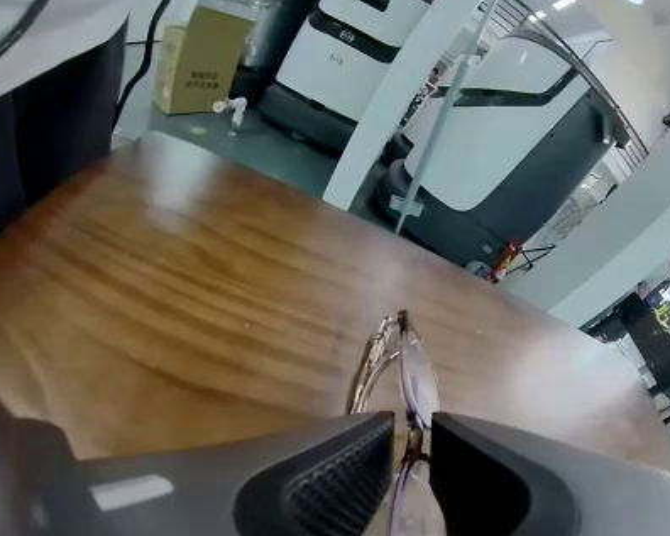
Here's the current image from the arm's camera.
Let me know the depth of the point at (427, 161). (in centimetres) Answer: 74.5 cm from the camera.
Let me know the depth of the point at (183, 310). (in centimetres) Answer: 13.2 cm from the camera.
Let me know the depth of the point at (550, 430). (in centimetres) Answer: 14.0 cm from the camera.
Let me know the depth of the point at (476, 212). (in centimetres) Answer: 97.4 cm from the camera.
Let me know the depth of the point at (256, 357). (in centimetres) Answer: 12.8 cm from the camera.
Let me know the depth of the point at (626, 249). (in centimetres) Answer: 45.0 cm from the camera.
